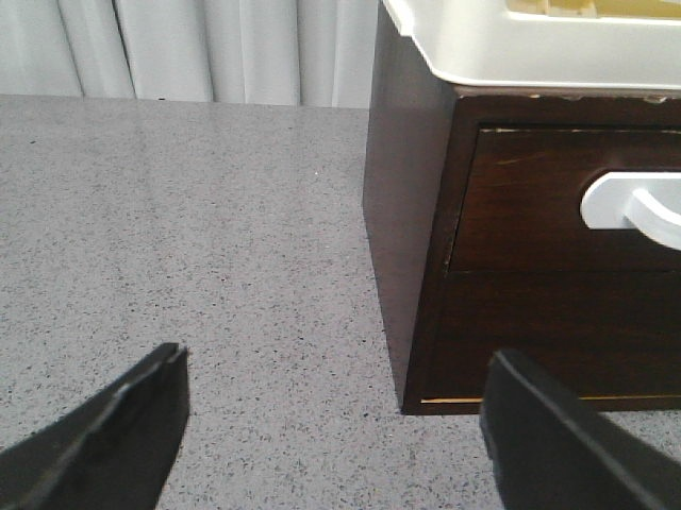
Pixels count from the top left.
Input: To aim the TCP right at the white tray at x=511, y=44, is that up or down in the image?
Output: up
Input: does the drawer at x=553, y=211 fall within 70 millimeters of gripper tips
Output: no
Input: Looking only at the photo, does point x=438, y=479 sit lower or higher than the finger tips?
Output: lower
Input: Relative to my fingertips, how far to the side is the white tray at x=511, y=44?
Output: right: 70 millimeters
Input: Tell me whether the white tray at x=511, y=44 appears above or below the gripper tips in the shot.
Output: above
